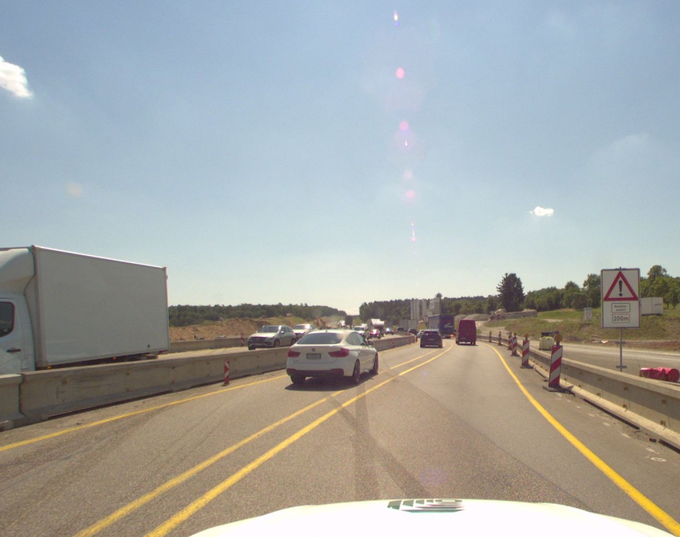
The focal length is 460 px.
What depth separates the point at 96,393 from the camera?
31.0 ft

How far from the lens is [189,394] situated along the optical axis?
11.0 meters

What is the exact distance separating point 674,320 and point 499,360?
211 ft

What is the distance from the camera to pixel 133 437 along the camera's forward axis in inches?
264

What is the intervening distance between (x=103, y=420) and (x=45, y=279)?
3760 mm

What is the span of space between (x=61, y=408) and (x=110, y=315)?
347cm

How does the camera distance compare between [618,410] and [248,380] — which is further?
[248,380]

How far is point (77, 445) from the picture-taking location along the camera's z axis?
6343 millimetres

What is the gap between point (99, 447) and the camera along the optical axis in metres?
6.21

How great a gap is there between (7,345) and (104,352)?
7.39 feet

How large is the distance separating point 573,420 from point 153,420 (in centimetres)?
699

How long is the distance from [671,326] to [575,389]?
72127 mm

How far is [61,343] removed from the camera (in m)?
10.4

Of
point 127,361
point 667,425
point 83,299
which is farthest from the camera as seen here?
point 127,361

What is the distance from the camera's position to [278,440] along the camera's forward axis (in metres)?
6.21

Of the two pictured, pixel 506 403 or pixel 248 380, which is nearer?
pixel 506 403

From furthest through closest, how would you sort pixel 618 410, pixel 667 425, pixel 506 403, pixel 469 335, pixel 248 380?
pixel 469 335 > pixel 248 380 > pixel 506 403 > pixel 618 410 > pixel 667 425

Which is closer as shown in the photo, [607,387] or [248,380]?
[607,387]

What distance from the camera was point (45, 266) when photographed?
1040cm

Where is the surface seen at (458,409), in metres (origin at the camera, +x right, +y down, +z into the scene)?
(2.21, 2.57, 7.99)

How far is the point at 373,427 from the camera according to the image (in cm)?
676

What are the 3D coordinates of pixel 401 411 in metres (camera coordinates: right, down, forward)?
(1.15, 2.55, 7.97)

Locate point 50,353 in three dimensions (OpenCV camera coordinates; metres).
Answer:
(-5.64, 1.75, 10.18)
